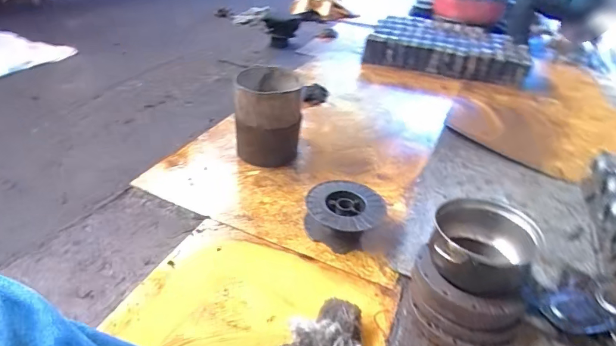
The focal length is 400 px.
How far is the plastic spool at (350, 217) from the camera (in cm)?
125.1
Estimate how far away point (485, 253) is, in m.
0.862
